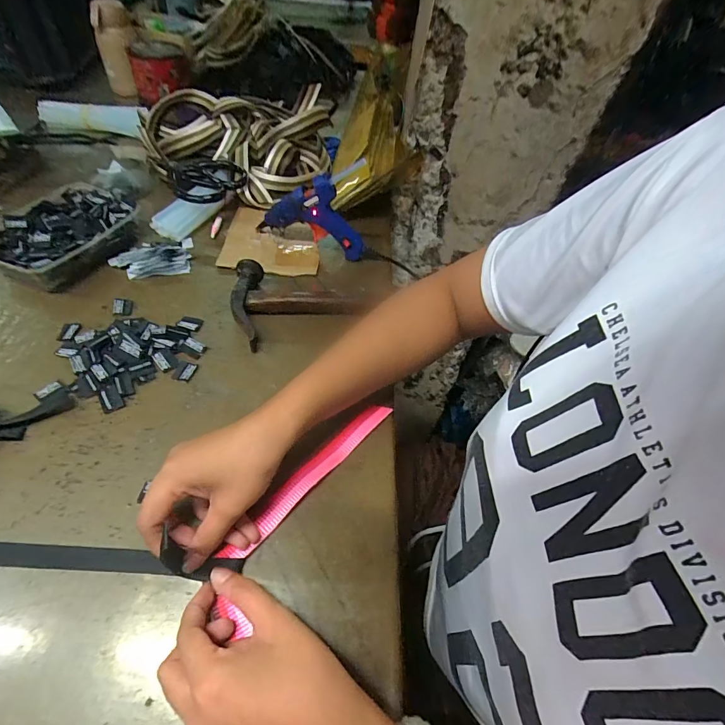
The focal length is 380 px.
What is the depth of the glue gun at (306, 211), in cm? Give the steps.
Opposite edges: (266, 212), (366, 247)
Actual size: about 13.6 cm
Apparent size = sqrt((366 - 266)^2 + (247 - 212)^2) = 106 px
Distance = focal length * actual size / apparent size = 380 * 13.6 / 106 = 48.8 cm
